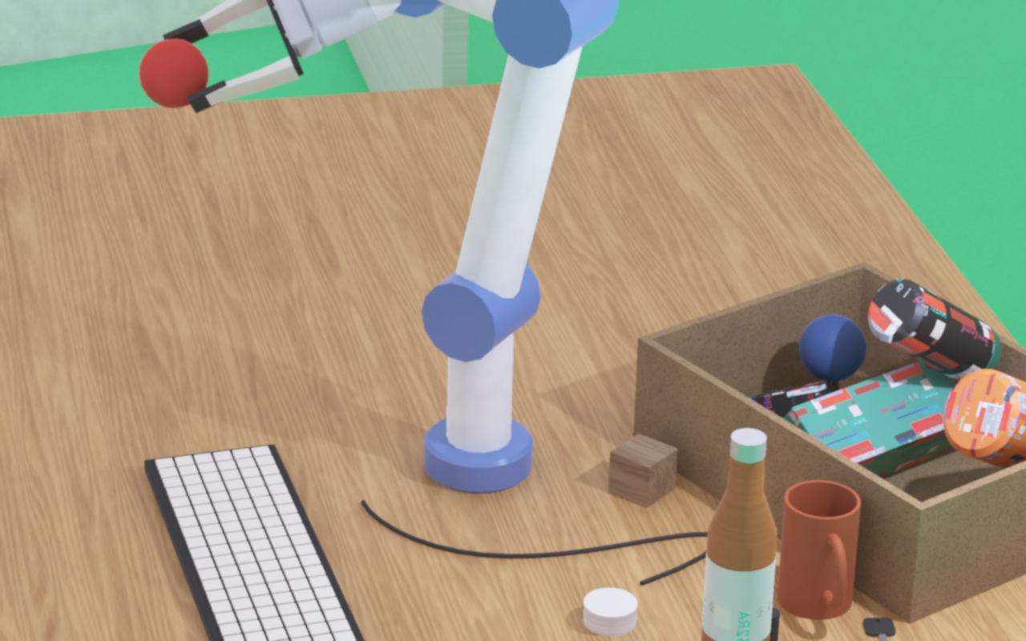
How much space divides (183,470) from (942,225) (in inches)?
90.83

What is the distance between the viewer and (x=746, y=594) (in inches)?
104.88

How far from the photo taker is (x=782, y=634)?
9.110ft

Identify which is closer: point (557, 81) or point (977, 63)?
point (557, 81)

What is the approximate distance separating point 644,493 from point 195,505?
429 millimetres

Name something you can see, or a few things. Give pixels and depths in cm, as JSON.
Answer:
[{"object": "ball", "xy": [832, 348], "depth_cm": 303.6}, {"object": "bottle", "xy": [741, 550], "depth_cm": 264.3}]

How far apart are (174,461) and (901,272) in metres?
0.900

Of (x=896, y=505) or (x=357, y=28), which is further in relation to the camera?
(x=357, y=28)

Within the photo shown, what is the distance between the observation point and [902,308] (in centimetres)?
292.8

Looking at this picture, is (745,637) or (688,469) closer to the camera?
(745,637)

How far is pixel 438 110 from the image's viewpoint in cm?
381.4

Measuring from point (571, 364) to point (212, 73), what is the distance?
7.952 feet

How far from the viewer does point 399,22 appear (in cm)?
512.2

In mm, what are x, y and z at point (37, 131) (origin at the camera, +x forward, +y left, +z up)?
(3727, 574, 228)

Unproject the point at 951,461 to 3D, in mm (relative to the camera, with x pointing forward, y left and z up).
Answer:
(3057, -434, -140)

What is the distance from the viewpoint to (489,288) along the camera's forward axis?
9.521 feet

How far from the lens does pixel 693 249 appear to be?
3.480 metres

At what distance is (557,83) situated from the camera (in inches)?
109.64
